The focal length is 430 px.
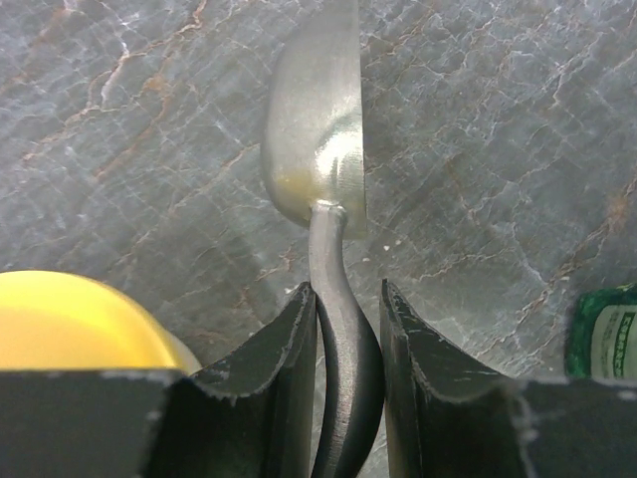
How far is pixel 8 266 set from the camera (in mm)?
266

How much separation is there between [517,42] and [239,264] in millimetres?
216

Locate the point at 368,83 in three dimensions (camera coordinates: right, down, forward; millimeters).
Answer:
(31, -95, 260)

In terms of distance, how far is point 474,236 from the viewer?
240 millimetres

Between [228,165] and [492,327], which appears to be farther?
[228,165]

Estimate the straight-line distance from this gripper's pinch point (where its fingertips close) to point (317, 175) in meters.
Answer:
0.04

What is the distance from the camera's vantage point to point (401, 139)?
25.3 centimetres

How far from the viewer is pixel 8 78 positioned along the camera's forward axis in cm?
28.4

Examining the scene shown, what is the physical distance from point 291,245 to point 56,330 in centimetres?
12.8

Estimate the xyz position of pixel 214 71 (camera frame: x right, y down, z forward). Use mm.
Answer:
(-64, -104, 271)

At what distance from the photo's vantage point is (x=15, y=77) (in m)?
0.28

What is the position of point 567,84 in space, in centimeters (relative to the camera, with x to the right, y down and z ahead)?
(15.1, -9.4, 24.7)

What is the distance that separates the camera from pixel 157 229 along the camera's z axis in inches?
10.25

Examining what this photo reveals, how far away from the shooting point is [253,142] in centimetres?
26.2

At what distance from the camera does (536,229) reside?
9.33 inches

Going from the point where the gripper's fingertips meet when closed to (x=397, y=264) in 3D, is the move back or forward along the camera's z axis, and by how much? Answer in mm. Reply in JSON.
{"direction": "forward", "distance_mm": 94}

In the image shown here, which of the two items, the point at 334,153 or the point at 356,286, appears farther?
the point at 356,286

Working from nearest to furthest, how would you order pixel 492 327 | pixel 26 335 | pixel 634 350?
pixel 26 335, pixel 634 350, pixel 492 327

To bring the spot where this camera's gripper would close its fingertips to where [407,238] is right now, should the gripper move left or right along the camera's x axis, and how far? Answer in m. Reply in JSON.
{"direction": "right", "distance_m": 0.040}

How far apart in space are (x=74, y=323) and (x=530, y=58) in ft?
0.90

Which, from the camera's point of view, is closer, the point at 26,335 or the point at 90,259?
the point at 26,335

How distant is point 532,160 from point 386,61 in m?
0.11

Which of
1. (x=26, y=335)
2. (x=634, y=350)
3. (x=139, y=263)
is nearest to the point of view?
(x=26, y=335)

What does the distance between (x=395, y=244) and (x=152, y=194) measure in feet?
0.48

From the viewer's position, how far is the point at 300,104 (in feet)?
0.52

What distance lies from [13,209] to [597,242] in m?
0.34

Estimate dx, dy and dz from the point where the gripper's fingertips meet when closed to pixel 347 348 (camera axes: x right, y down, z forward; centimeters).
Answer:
(-0.3, 1.1, -3.0)
